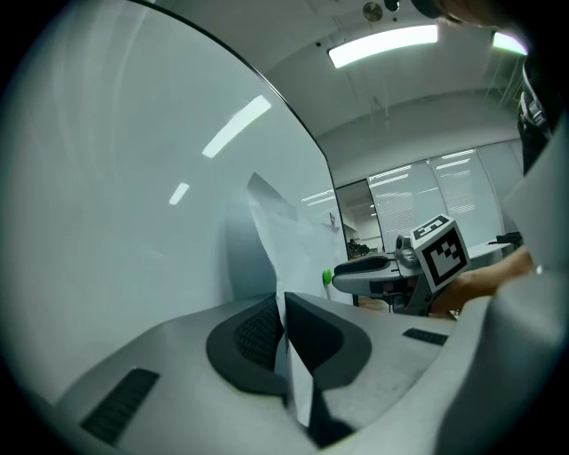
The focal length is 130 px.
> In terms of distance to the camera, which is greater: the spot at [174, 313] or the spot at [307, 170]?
The spot at [307, 170]
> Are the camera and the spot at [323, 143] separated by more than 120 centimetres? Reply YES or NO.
YES
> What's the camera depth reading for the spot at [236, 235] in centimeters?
11.7 centimetres
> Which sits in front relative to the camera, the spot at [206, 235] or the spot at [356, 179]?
The spot at [206, 235]
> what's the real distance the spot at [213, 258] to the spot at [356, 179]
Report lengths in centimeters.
267.9 centimetres
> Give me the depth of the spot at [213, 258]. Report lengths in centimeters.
8.3 centimetres
